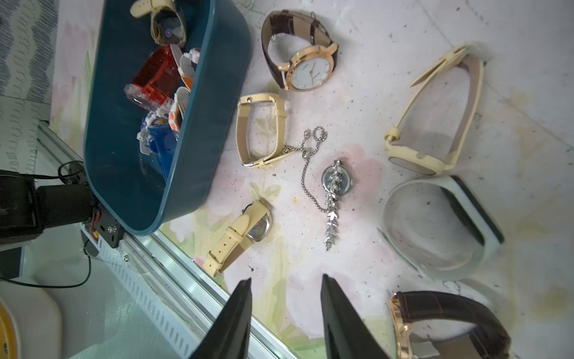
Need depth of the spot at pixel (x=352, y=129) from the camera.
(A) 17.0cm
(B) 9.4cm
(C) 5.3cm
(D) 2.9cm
A
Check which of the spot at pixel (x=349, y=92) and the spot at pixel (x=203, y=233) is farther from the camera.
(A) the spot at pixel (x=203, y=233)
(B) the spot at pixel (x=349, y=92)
A
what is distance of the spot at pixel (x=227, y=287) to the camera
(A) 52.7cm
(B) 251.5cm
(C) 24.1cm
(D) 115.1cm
C
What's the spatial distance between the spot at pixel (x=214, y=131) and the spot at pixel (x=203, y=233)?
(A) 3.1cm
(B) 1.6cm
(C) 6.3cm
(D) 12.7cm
D
